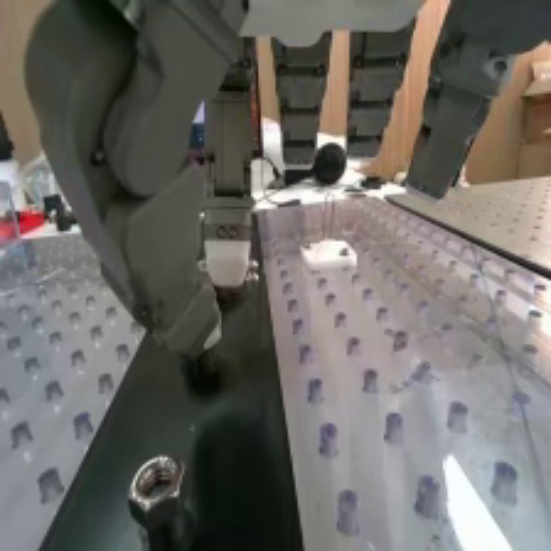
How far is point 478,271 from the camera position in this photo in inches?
9.04

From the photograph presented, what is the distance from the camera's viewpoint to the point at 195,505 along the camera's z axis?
3.69 inches

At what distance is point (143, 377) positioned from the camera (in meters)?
0.146

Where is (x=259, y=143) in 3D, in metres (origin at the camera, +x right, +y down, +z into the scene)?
(-0.061, -0.305, 1.045)

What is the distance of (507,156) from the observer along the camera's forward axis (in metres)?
2.851

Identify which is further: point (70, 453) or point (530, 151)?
point (530, 151)

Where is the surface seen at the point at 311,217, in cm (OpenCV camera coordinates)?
(3.9, -5.2, 41.1)

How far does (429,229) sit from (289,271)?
15.3 cm

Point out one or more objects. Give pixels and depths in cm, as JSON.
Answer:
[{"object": "nut", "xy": [156, 483], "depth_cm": 8.7}]

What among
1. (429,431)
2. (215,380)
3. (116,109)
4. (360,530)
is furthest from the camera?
(215,380)

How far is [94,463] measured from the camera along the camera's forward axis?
0.108m

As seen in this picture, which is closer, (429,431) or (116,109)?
(116,109)

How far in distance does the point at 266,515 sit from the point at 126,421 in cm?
6.4

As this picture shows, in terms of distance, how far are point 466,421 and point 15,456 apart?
16.7cm

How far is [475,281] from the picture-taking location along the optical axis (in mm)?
218

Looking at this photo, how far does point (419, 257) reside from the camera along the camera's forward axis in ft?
0.873

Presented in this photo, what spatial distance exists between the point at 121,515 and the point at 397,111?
286.0 cm

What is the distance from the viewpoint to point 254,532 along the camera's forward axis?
0.086 meters
